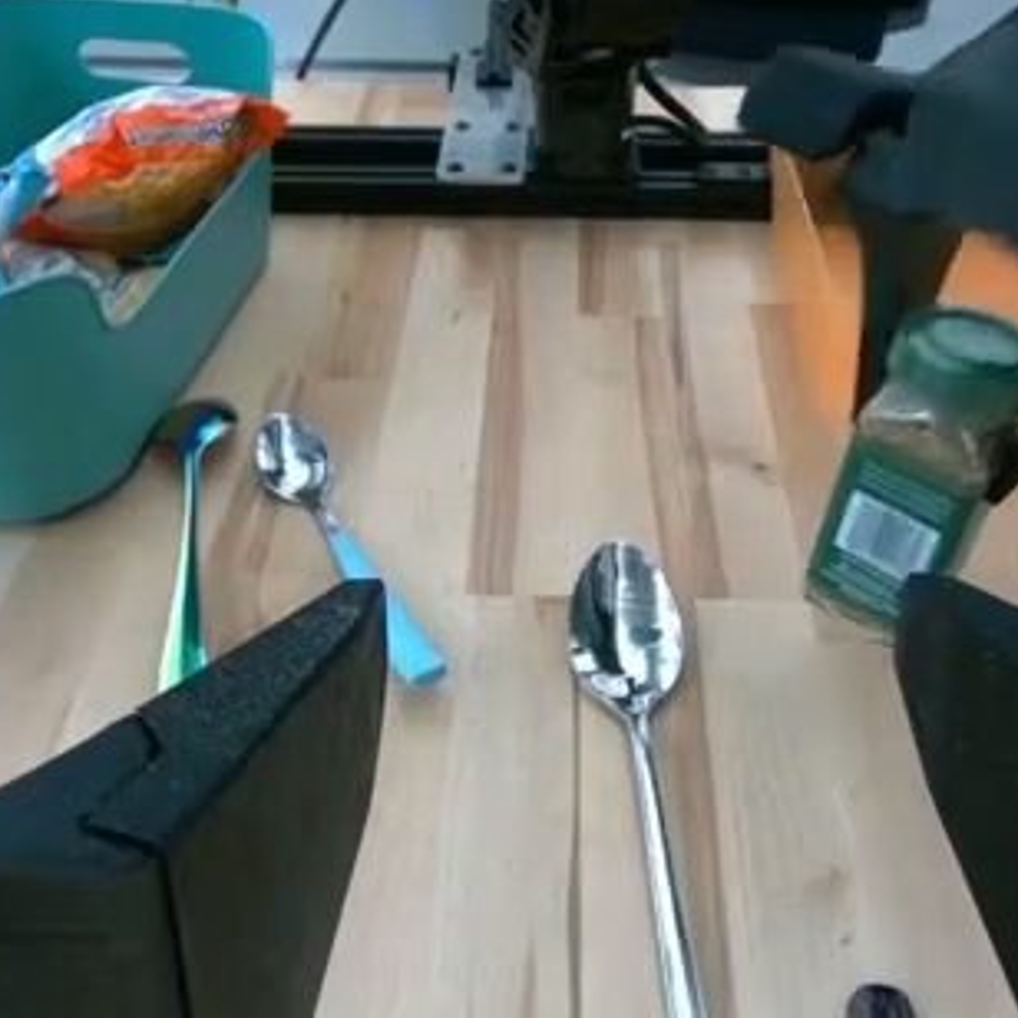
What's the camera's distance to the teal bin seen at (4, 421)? About 38.6 cm
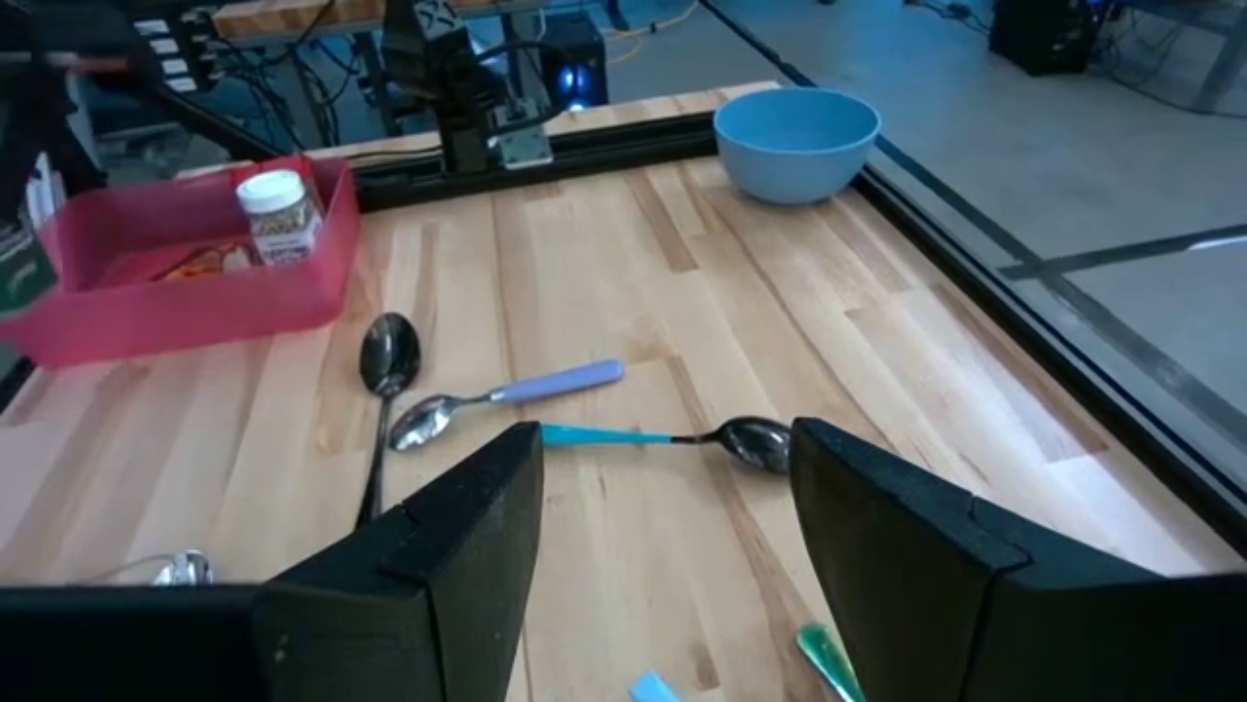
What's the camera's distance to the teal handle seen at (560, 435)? About 39.6 cm
